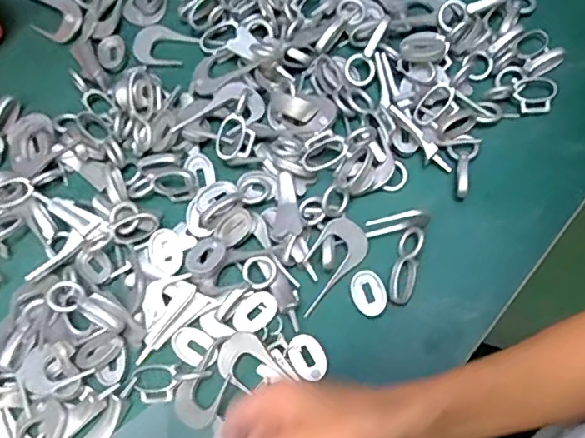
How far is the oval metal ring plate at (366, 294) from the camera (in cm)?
44.2
